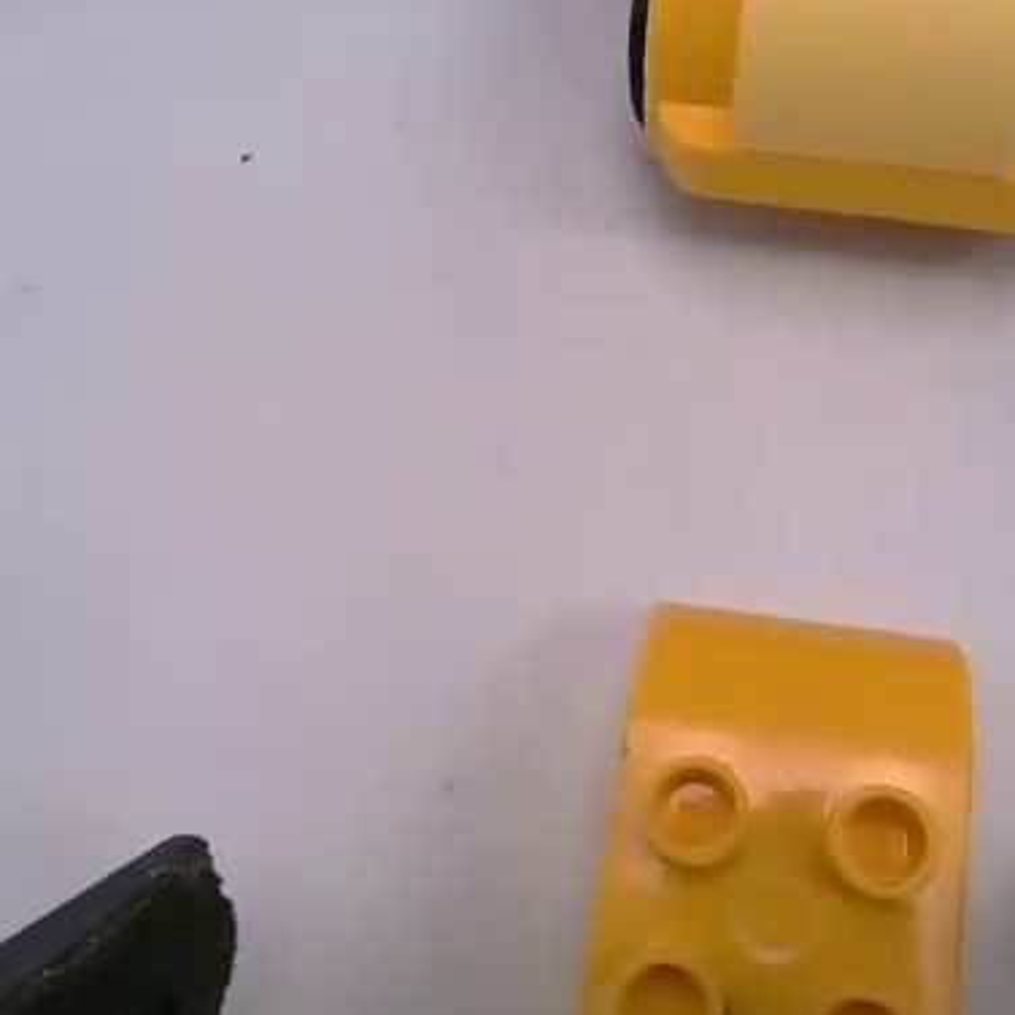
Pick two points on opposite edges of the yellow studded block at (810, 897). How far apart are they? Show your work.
Real size ≈ 3.1 cm
Edge pixels: (598, 880), (958, 909)
Size in pixels = √((958 - 598)² + (909 - 880)²) = 361 px
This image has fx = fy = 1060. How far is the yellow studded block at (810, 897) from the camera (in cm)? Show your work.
Distance = focal length · real size / size in pixels = 1060 · 3.1 / 361 = 9.1 cm
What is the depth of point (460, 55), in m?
0.156
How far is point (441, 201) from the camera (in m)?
0.147
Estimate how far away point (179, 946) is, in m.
0.085
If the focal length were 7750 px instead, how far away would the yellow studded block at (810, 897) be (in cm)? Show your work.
Distance = focal length · real size / size in pixels = 7750 · 3.1 / 361 = 66.6 cm
